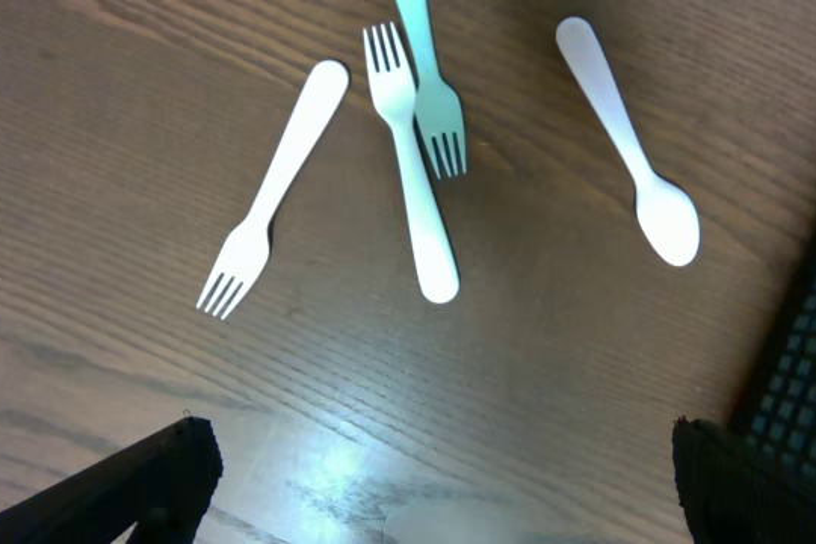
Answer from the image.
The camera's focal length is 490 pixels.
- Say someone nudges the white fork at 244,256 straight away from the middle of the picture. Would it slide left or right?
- left
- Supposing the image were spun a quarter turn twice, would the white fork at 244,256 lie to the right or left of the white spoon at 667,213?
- right
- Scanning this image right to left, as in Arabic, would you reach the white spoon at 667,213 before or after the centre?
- before
